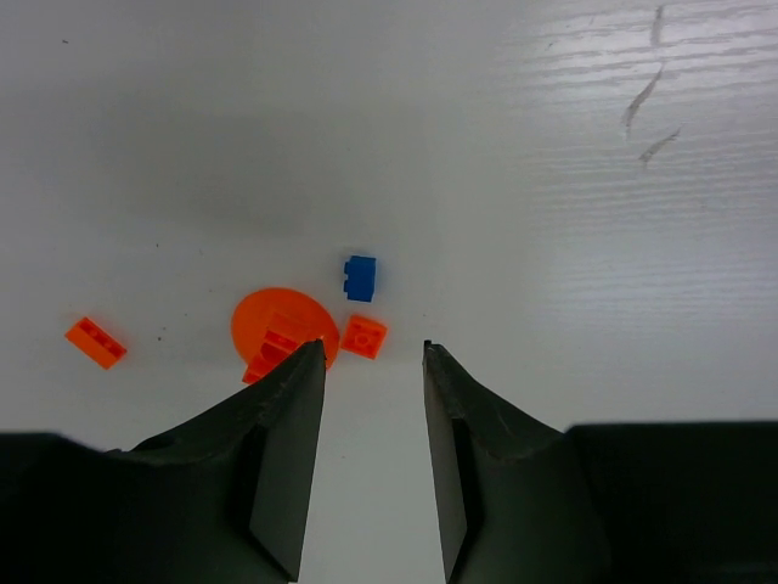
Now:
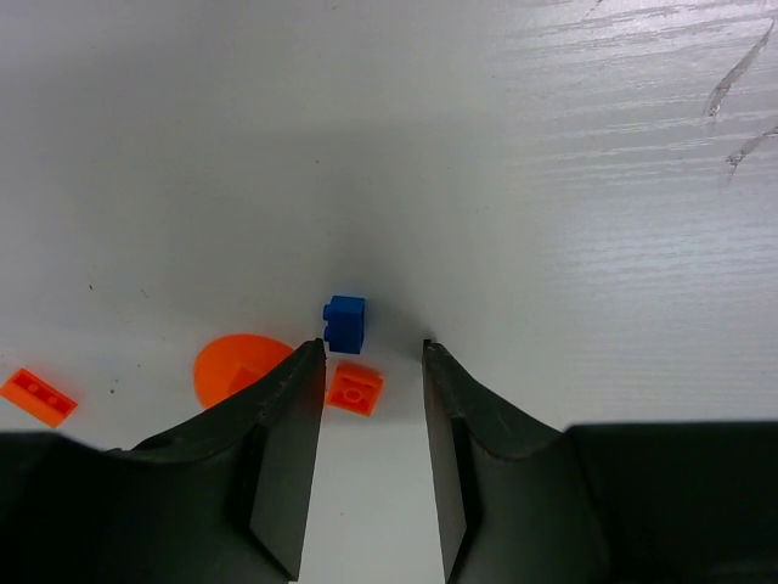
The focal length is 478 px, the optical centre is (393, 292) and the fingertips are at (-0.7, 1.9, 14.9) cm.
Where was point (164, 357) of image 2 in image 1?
[207, 307]
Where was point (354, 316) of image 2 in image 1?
[368, 272]
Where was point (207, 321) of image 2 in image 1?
[248, 277]
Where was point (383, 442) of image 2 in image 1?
[385, 384]
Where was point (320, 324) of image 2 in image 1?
[341, 277]
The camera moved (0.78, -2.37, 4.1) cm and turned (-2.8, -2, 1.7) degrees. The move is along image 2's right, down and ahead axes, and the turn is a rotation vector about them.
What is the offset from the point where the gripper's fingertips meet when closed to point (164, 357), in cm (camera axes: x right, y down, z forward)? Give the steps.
Match in image 1: (207, 307)
Lens distortion: small
Without the rotation = (207, 307) rotated by (2.8, 2, -1.7) degrees = (226, 289)
Disparity in y = 289 − 357 = -68 px
Pixels from centre = 289 − 292 = -3 px
Depth = (focal length × move down − pixels from centre × move ahead) / disparity = (478 × (-2.37) − (-3) × 4.1) / (-68) = (-1132.86 − (-12.3)) / (-68) = -1120.56 / (-68) = 16.5 cm
Right of the camera = (x − centre x) × depth / focal length = (164 − 393) × 16.5 / 478 = -7.9 cm
Down from the camera = (y − centre y) × depth / focal length = (357 − 292) × 16.5 / 478 = 2.2 cm
Offset = (right, down, depth) − fingertips = (-7.9, 2.2, 16.5) − (-0.7, 1.9, 14.9) = (-7.2, 0.3, 1.6) cm
Between the fingers? no
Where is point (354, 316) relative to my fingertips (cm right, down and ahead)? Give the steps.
Match in image 1: (368, 272)
Lens distortion: small
Without the rotation = (368, 272) rotated by (2.8, 2, -1.7) degrees = (384, 249)
Disparity in y = 249 − 316 = -67 px
Pixels from centre = 249 − 292 = -43 px
Depth = (focal length × move down − pixels from centre × move ahead) / disparity = (478 × (-2.37) − (-43) × 4.1) / (-67) = (-1132.86 − (-176.3)) / (-67) = -956.56 / (-67) = 14.3 cm
Right of the camera = (x − centre x) × depth / focal length = (354 − 393) × 14.3 / 478 = -1.2 cm
Down from the camera = (y − centre y) × depth / focal length = (316 − 292) × 14.3 / 478 = 0.7 cm
Offset = (right, down, depth) − fingertips = (-1.2, 0.7, 14.3) − (-0.7, 1.9, 14.9) = (-0.5, -1.2, -0.6) cm
Between the fingers? maybe
